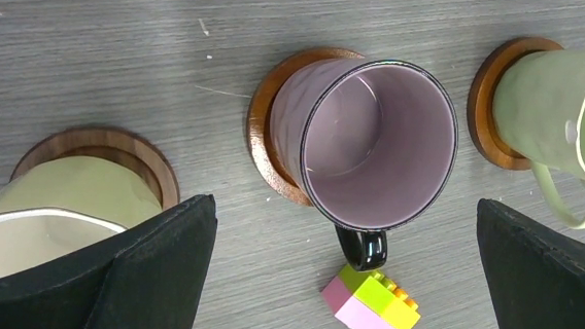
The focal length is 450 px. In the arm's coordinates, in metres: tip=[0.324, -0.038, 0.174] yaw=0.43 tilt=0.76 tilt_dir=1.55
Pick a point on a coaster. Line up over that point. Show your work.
Coaster: pixel (263, 151)
Where the gripper would land: (288, 160)
Error right in the picture ~ 0.003 m
Error up in the picture ~ -0.011 m (as if seen from straight overhead; perspective puts the point's pixel above the landing spot)
Picture right, in the arm's axes = (cos(yaw), sin(yaw)) = (cos(0.43), sin(0.43)) = (0.909, 0.417)
Picture up, in the arm's axes = (-sin(yaw), cos(yaw)) = (-0.417, 0.909)
Move = error right * picture right + error up * picture up = 0.003 * (0.909, 0.417) + (-0.011) * (-0.417, 0.909) = (0.007, -0.009) m
Goal = tip + move = (0.324, -0.038) + (0.007, -0.009) = (0.331, -0.047) m
Distance to move = sqrt(0.007**2 + (-0.009)**2) = 0.011 m
Lined up to begin with (within 0.02 m)? 0.011 < 0.02, so yes
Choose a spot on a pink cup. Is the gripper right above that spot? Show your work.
Pink cup: pixel (363, 113)
Where the gripper would land: (288, 160)
Error right in the picture ~ 0.071 m
Error up in the picture ~ 0.011 m
Picture right, in the arm's axes = (cos(yaw), sin(yaw)) = (cos(0.43), sin(0.43)) = (0.909, 0.417)
Picture up, in the arm's axes = (-sin(yaw), cos(yaw)) = (-0.417, 0.909)
Move = error right * picture right + error up * picture up = 0.071 * (0.909, 0.417) + 0.011 * (-0.417, 0.909) = (0.060, 0.040) m
Goal = tip + move = (0.324, -0.038) + (0.060, 0.040) = (0.384, 0.002) m
Distance to move = sqrt(0.060**2 + 0.040**2) = 0.072 m
Lined up (within 0.02 m)? 0.072 >= 0.02, so no
